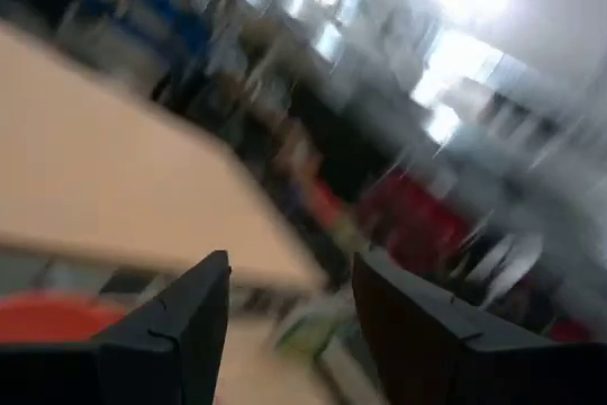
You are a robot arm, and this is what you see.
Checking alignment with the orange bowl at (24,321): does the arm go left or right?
left

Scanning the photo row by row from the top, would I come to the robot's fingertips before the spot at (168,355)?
yes

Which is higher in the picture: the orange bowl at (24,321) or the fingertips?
the fingertips

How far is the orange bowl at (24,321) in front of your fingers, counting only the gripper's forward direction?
16 cm

